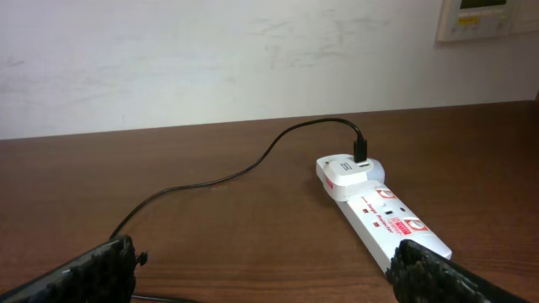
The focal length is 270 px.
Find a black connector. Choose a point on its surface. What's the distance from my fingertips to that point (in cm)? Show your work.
Where the fingertips would meet: at (266, 251), depth ≈ 9.5 cm
Black connector: at (360, 144), depth ≈ 32.6 cm
Ahead = object depth - fingertip depth = 32.6 - 9.5 = 23.1 cm
Right of the fingertips ≈ 11.1 cm
Down from the fingertips ≈ -4.3 cm
Total distance = sqrt(ahead^2 + right^2 + down^2) = sqrt(23.1^2 + 11.1^2 + (-4.3)^2) = 26.0 cm
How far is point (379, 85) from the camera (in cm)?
58.2
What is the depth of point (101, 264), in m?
0.08
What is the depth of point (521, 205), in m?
0.33
